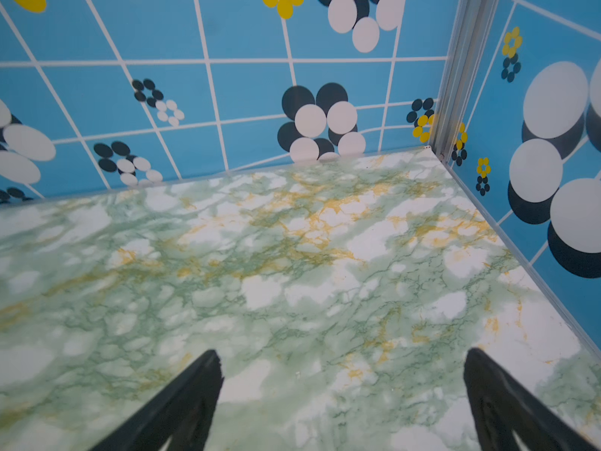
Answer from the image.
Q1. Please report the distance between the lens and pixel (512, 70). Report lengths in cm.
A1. 29.4 cm.

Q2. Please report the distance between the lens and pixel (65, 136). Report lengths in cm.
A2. 43.6 cm.

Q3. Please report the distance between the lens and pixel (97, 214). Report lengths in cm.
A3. 41.5 cm.

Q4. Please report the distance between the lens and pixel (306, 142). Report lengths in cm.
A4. 46.3 cm.

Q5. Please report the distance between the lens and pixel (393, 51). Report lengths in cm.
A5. 37.2 cm.

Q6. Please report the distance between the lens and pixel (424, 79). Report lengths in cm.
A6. 39.8 cm.

